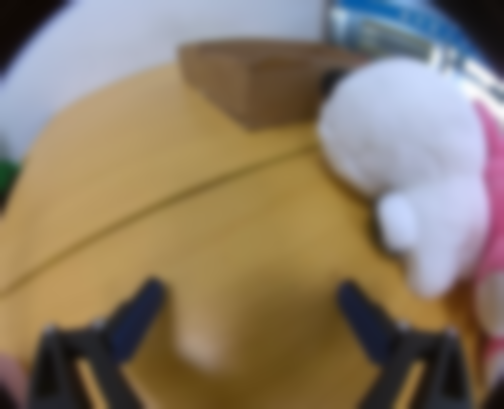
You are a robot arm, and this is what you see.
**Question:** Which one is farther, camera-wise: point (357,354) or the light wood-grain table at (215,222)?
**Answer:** The farther one is the light wood-grain table at (215,222).

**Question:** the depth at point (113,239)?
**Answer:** Roughly 0.136 metres from the viewpoint.

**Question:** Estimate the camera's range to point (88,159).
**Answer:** Maybe 0.210 metres.

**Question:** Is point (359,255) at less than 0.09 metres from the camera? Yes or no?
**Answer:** No

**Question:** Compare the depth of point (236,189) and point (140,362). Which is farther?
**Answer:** Point (236,189) is further.

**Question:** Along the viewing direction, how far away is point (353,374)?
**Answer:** It's about 0.078 metres away.

